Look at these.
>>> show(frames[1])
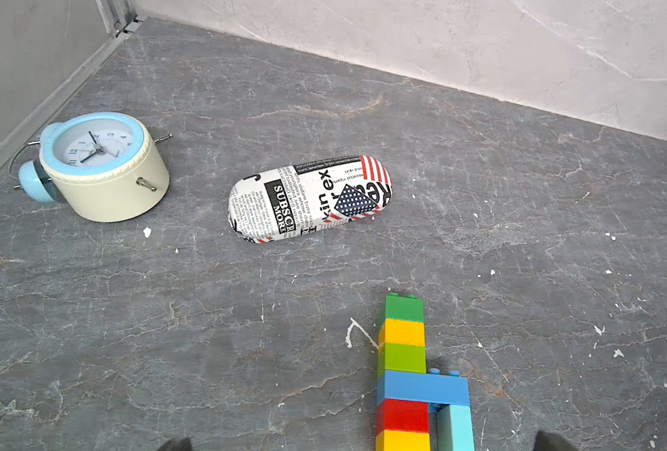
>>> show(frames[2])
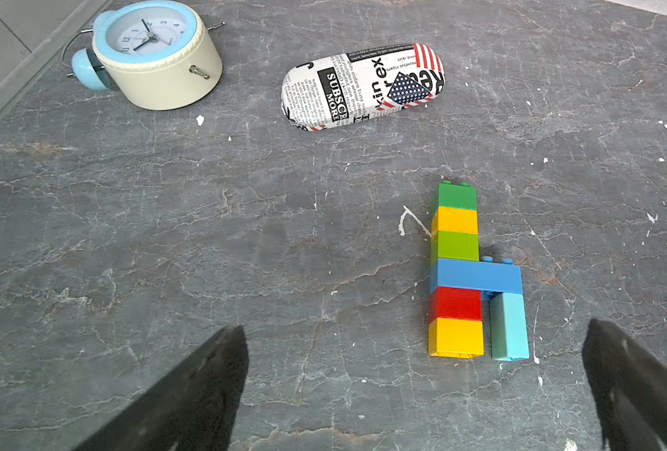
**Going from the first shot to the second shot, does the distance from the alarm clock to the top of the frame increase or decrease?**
decrease

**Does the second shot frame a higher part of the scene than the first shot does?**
no

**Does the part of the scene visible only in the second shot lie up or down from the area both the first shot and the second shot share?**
down

